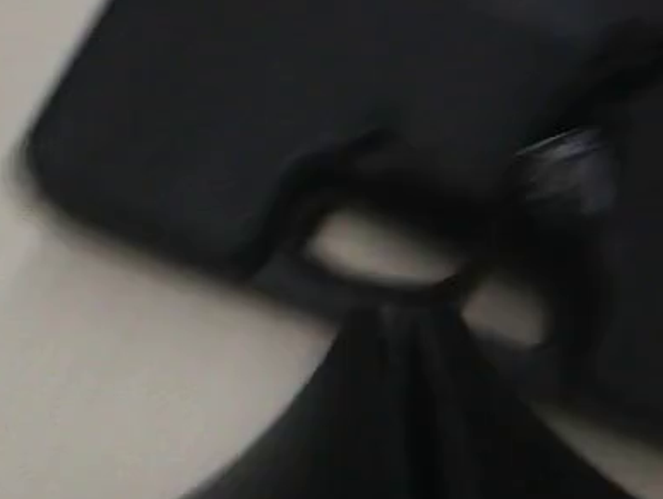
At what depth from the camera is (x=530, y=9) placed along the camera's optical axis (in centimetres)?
26.8

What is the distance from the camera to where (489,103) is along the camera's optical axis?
26.3cm

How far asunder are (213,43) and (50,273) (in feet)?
0.369

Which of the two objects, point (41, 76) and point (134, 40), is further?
point (41, 76)

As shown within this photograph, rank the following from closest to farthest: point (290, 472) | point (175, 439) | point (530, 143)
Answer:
point (290, 472) < point (530, 143) < point (175, 439)

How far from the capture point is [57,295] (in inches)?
12.79

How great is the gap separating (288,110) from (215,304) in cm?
8.8

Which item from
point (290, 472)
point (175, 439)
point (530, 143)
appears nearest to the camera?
point (290, 472)

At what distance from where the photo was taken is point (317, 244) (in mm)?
275

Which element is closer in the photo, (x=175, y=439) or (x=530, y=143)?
(x=530, y=143)

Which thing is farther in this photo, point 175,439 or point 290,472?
point 175,439

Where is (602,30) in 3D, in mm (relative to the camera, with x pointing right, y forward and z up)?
(89, 266, 72)

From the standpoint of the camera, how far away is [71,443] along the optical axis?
31.4 cm

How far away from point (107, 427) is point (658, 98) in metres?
0.220

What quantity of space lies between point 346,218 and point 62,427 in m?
0.129

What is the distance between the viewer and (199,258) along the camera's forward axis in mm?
261

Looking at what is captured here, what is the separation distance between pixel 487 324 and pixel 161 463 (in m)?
0.127

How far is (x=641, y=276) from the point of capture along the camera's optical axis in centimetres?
25.0

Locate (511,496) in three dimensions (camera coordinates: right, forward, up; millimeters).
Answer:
(15, 71, -20)

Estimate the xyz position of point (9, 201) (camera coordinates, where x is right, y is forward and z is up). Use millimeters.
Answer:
(-121, 333, 19)

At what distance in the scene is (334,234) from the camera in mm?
275

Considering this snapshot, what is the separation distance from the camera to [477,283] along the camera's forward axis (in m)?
0.258

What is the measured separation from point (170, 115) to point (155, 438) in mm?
117
